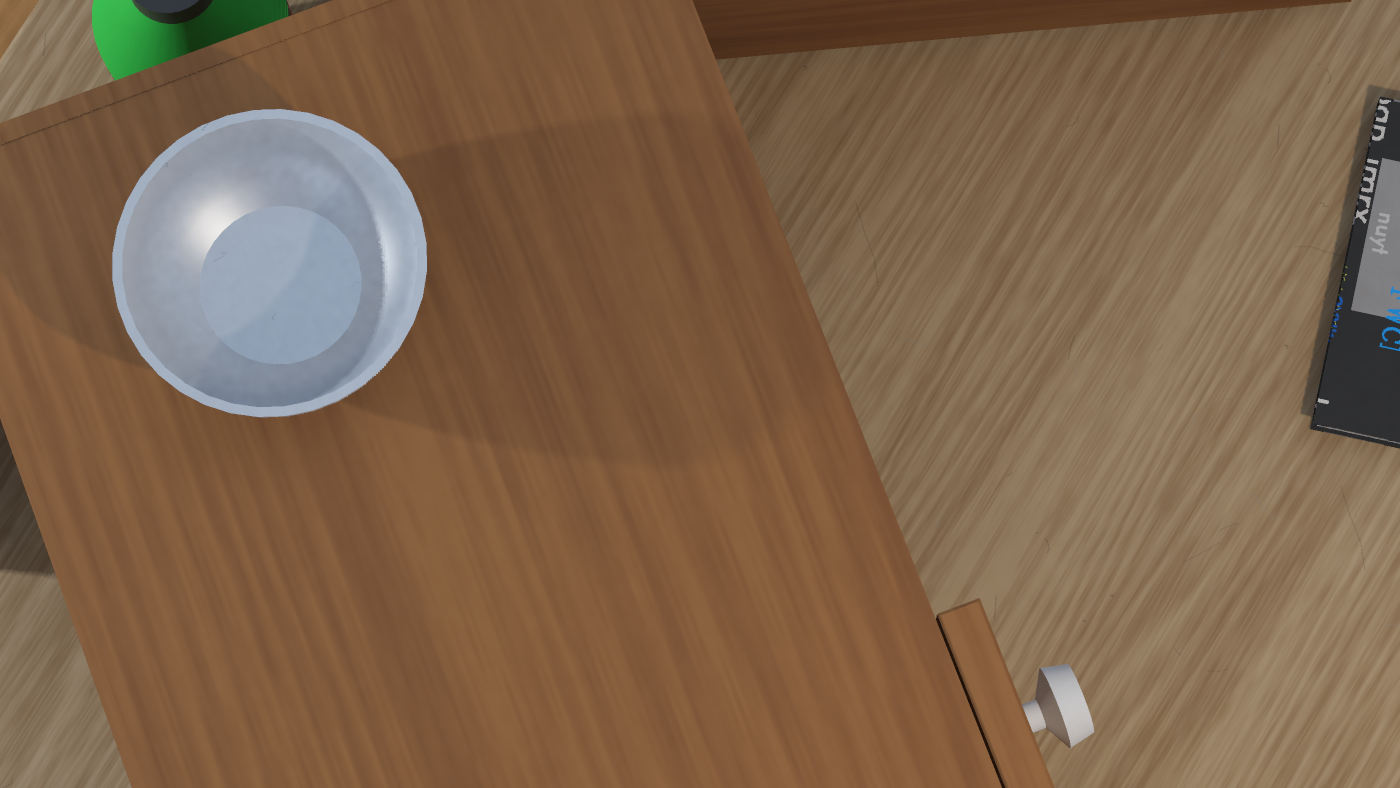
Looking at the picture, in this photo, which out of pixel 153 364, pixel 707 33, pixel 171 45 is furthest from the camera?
pixel 707 33

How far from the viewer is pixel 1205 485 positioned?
5.554 feet

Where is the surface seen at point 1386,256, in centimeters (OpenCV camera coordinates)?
(24.1, -4.8, 169.7)

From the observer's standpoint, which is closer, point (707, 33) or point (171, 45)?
point (171, 45)

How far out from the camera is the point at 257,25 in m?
1.593

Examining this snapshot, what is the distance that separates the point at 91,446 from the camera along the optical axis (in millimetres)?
1491

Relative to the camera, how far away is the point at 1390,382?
1.688 m

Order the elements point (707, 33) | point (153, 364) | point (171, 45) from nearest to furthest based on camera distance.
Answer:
point (153, 364), point (171, 45), point (707, 33)

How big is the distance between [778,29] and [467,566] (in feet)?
0.966

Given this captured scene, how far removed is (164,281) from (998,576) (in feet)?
1.147

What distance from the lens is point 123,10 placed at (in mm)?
1582

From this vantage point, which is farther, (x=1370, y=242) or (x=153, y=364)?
(x=1370, y=242)

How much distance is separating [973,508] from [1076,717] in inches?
5.84

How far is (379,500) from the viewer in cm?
148.6

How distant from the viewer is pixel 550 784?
4.816 feet

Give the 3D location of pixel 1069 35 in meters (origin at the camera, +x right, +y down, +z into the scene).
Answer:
(0.132, -0.128, 1.726)

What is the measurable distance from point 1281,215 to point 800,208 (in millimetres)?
170

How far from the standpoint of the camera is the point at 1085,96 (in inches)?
67.77

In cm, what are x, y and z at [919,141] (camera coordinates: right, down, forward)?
(7.8, -9.0, 171.9)

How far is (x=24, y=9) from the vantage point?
255.8 cm

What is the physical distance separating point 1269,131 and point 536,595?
38.0 cm

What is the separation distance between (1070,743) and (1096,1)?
281 mm
